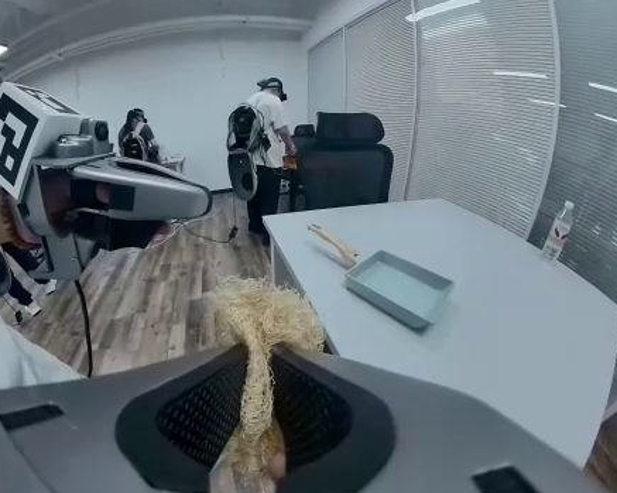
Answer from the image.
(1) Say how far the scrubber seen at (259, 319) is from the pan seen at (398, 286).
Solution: 15.5 inches
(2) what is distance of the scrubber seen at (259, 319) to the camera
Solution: 4.5 inches
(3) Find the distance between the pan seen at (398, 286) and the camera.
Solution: 17.3 inches
